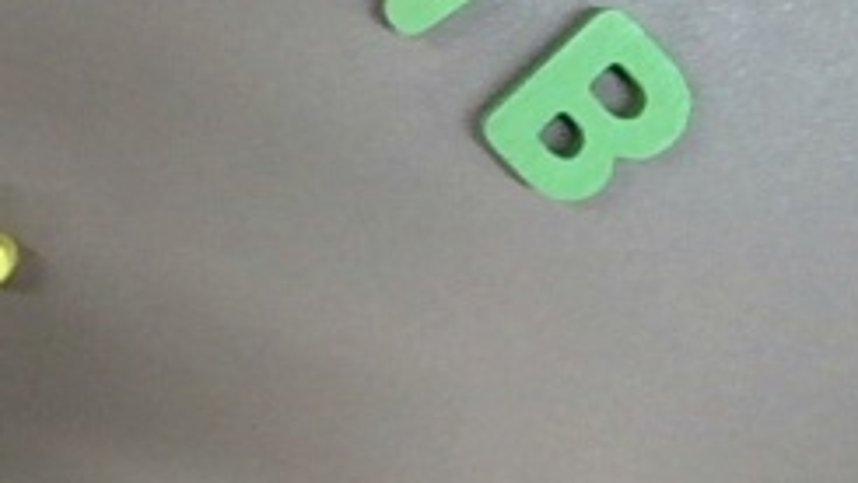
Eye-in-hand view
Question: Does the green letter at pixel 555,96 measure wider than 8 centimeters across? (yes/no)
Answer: no

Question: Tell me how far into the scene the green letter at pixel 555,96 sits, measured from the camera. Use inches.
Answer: ~8.8 inches

